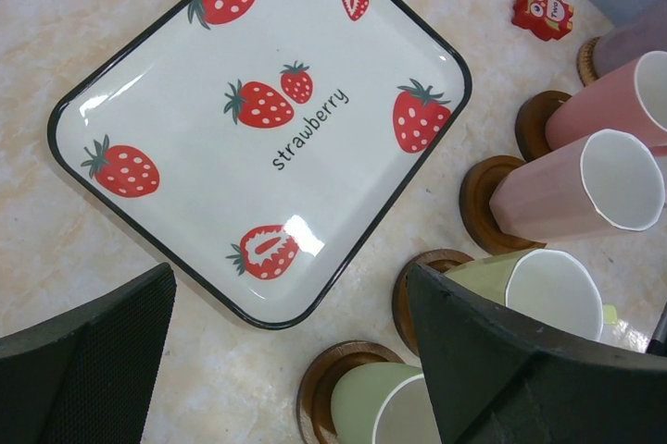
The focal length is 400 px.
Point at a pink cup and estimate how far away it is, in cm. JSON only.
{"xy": [585, 193], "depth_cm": 29.4}
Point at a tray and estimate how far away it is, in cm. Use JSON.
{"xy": [252, 152], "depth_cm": 36.3}
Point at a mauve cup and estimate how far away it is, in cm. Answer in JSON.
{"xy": [648, 34], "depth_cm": 44.4}
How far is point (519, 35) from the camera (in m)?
0.475
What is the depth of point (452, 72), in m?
0.429
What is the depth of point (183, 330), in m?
0.323
